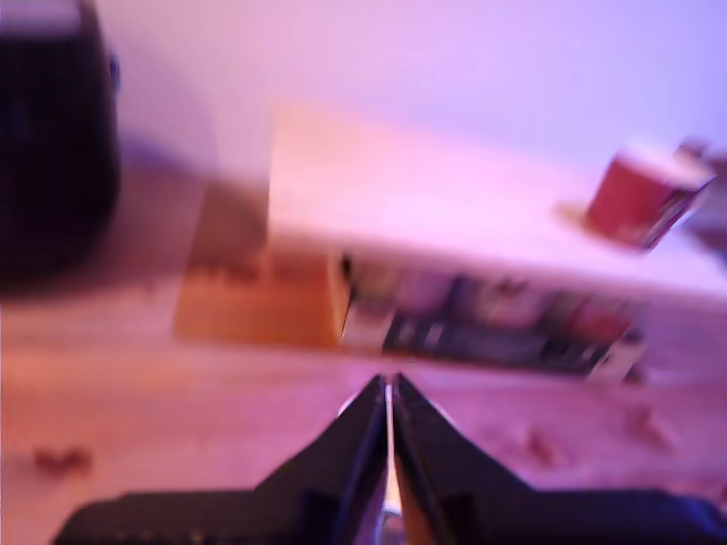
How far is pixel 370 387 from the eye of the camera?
0.123 meters

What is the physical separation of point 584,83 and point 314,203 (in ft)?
1.774

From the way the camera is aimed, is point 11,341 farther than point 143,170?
No

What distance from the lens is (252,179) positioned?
72.6cm

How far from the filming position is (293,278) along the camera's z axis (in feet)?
1.839

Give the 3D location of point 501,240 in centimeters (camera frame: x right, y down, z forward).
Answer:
(11.0, -3.8, 45.3)

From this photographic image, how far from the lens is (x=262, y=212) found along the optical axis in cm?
65.8

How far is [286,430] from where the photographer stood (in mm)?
397

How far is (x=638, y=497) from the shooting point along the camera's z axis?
5.6 centimetres

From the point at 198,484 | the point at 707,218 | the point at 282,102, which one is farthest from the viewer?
the point at 707,218

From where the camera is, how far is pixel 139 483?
13.11 inches

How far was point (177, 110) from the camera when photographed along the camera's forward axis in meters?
0.635

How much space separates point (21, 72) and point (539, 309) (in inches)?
18.25

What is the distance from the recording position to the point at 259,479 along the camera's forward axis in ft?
1.171

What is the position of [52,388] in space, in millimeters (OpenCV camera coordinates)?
(-233, 76, 372)

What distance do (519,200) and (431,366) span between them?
0.660 ft

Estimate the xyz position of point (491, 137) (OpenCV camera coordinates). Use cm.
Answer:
(17.2, -21.7, 76.9)

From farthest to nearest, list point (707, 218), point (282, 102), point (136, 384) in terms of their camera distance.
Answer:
point (707, 218)
point (282, 102)
point (136, 384)

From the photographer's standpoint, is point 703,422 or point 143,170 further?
point 143,170

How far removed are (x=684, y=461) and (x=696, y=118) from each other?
61.3 centimetres

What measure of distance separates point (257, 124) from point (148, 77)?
0.134 metres

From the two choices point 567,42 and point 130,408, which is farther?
point 567,42

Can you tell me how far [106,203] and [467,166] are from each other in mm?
382
